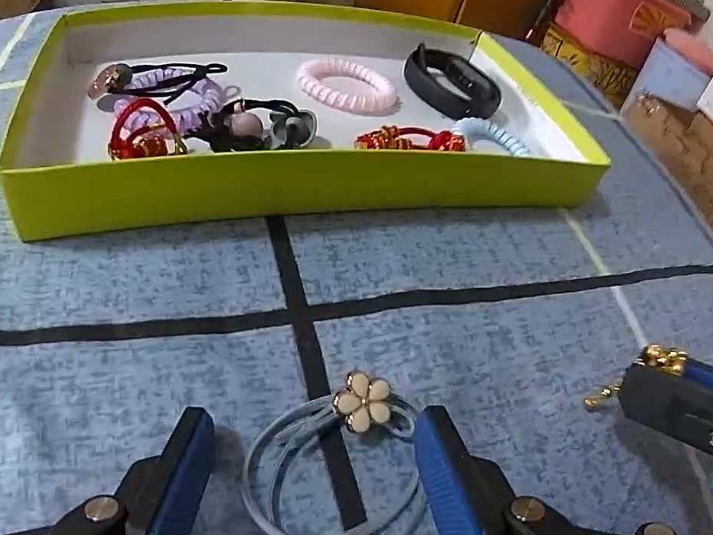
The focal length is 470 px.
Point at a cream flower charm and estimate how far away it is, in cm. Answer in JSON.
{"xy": [363, 406], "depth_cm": 12.2}
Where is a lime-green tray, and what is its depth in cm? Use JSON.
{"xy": [50, 200], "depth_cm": 13.5}
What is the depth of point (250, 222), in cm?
17.0
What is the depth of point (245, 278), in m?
0.155
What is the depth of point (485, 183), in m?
0.186
